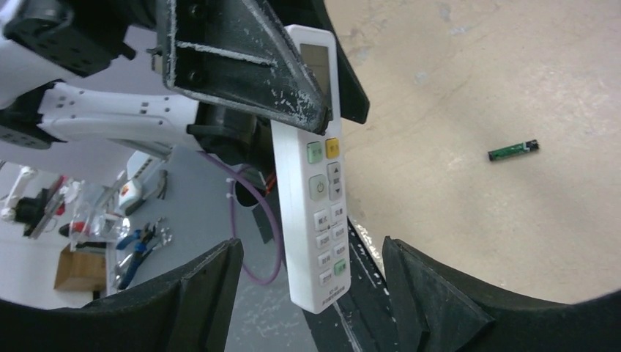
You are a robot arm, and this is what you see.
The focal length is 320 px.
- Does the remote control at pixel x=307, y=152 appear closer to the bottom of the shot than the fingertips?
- No.
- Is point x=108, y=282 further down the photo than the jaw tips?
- Yes.
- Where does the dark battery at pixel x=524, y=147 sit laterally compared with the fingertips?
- Right by 20.1 cm.
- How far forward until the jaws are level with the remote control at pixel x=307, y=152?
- 3.4 cm.
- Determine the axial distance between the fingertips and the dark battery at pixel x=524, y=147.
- 14.6 cm.
